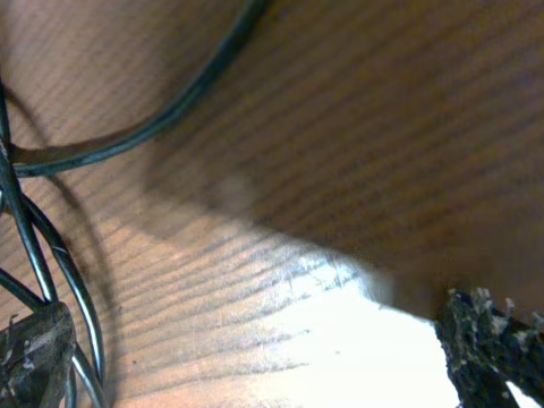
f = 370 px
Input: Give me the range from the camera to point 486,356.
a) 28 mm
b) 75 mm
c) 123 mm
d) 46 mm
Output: b
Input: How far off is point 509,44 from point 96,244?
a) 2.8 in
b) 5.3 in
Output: b
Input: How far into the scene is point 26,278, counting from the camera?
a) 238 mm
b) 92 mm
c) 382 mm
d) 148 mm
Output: d
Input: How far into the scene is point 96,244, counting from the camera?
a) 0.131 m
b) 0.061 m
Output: a
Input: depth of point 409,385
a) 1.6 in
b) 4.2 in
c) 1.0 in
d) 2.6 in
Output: b
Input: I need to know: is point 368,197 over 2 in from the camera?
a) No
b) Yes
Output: b
